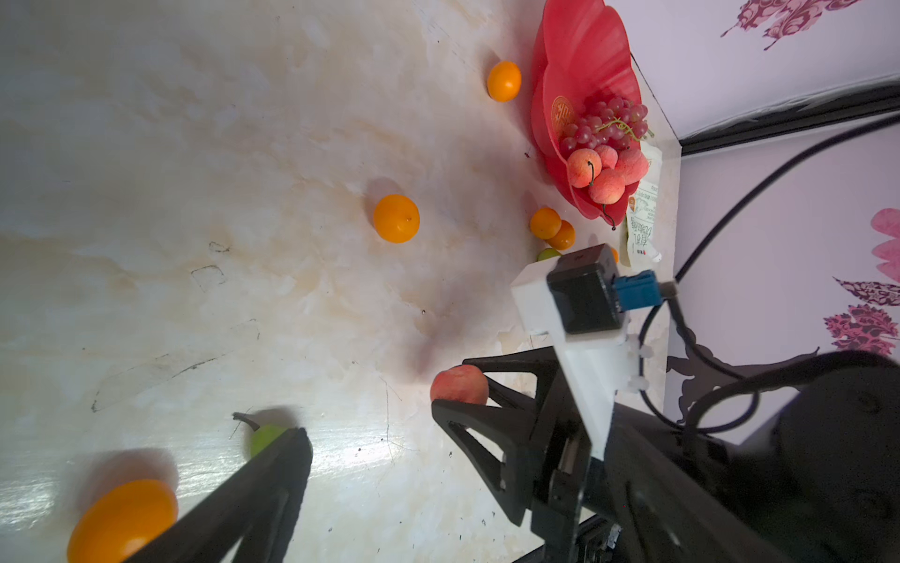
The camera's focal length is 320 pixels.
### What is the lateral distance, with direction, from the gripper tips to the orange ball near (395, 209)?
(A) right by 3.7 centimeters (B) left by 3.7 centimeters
B

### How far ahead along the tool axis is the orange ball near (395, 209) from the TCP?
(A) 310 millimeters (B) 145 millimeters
B

